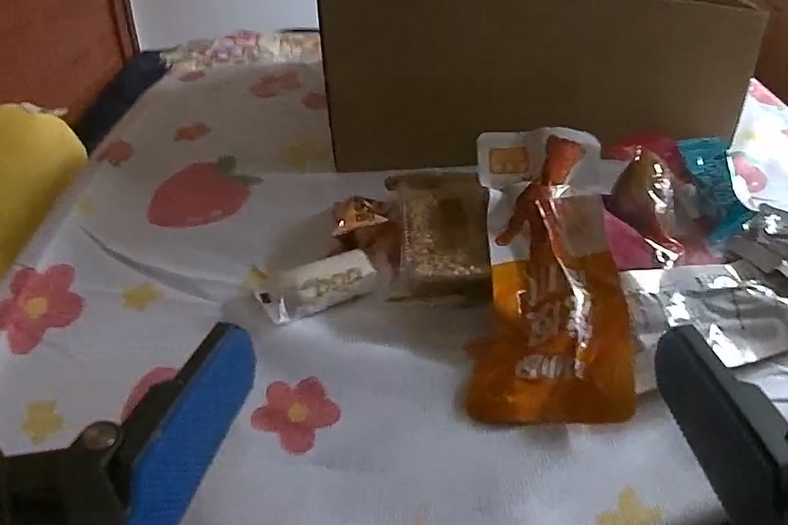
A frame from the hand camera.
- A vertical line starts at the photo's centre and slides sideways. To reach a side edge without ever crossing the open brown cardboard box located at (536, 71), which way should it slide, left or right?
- left
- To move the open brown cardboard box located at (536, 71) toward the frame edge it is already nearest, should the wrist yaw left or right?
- left
